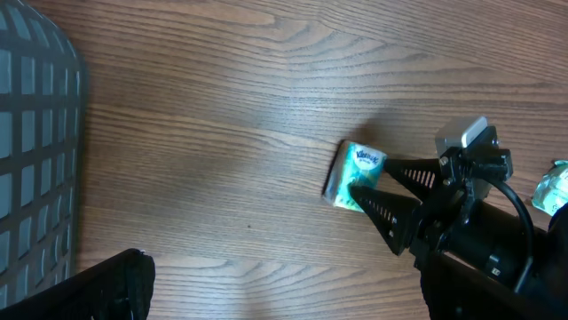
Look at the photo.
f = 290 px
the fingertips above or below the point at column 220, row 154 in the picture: Below
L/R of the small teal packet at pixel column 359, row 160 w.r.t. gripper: Right
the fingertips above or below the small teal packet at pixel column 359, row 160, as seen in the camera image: Below
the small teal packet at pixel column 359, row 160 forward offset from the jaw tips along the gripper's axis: 8.7 inches
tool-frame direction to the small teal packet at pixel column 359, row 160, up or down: Down
